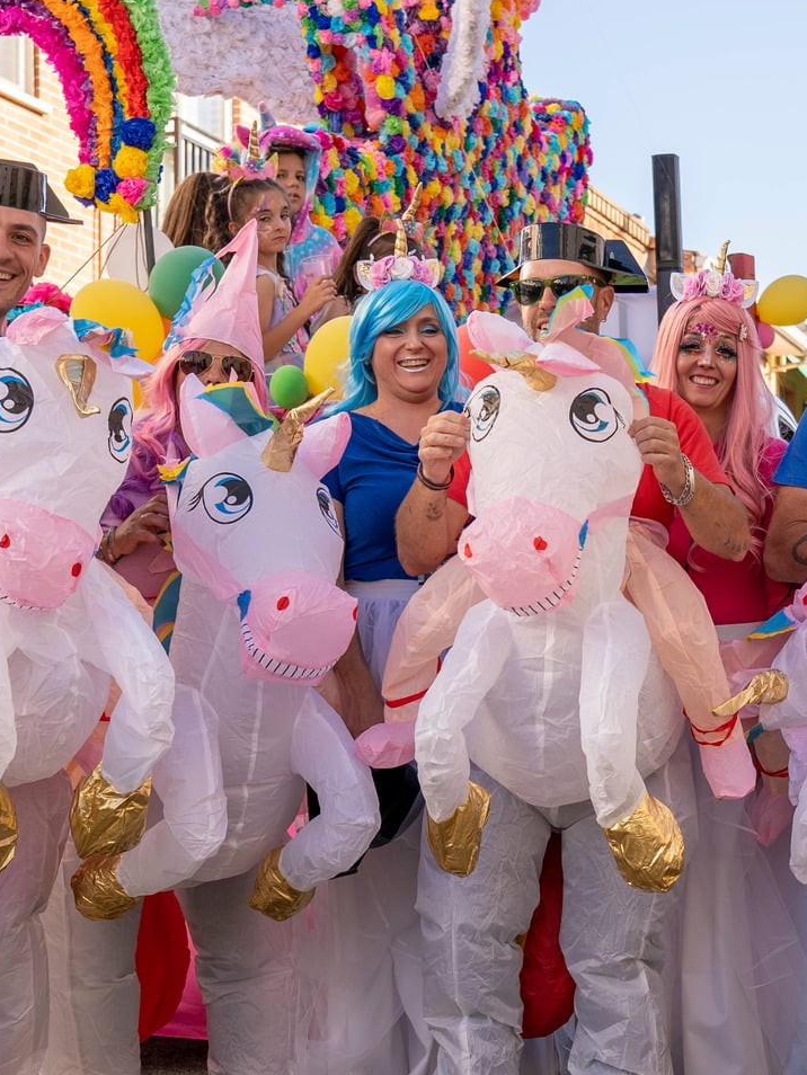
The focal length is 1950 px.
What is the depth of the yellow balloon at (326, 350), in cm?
493.8
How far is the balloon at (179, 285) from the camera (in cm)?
516.4
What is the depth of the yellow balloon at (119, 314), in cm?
480.1
